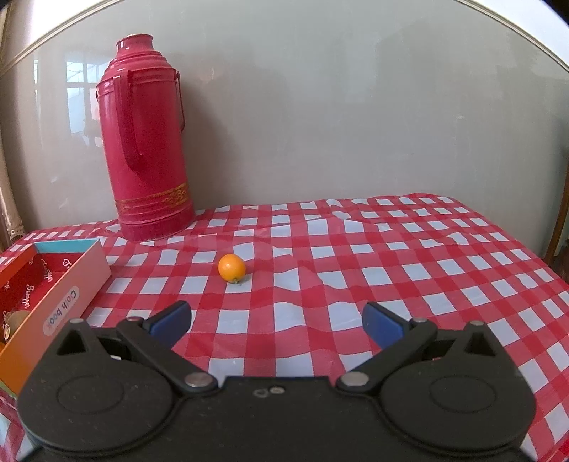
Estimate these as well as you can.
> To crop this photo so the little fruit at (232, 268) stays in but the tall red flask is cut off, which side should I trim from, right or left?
left
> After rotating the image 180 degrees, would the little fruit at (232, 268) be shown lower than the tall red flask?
no
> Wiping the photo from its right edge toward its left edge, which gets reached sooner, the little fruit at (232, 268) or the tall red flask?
the little fruit
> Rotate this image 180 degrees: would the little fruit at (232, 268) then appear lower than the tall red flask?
no
